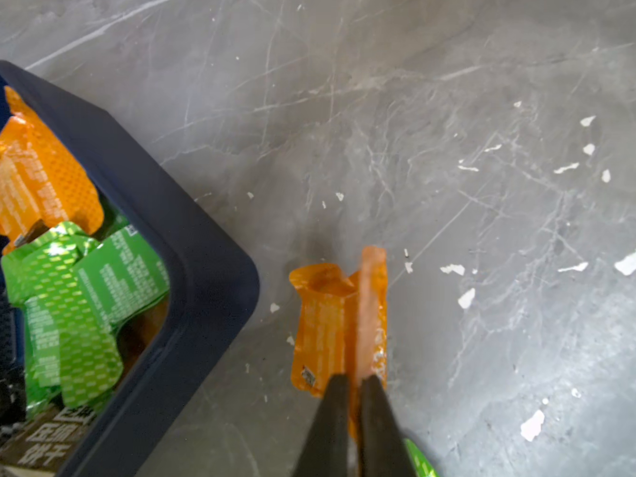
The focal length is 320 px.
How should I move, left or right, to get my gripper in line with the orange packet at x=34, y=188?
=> left
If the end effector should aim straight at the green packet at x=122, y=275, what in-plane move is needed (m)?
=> left: 0.098; up: 0.003
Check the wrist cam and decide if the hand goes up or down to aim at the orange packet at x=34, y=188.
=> up
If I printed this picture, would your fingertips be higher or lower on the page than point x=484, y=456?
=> higher
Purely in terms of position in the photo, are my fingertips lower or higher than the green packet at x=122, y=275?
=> lower
